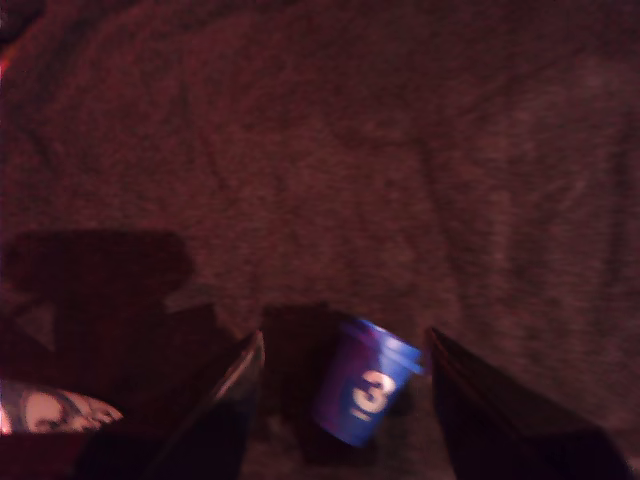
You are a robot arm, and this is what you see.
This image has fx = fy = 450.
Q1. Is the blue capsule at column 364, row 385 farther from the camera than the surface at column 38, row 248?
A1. No.

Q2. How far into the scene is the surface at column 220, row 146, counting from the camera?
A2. Approximately 24.1 cm.

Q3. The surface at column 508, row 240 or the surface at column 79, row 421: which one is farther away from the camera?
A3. The surface at column 508, row 240.

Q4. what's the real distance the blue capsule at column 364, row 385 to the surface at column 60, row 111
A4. Approximately 23.4 cm.

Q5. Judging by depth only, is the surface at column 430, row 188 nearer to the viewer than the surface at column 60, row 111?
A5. Yes.

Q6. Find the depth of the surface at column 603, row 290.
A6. Approximately 19.2 cm.

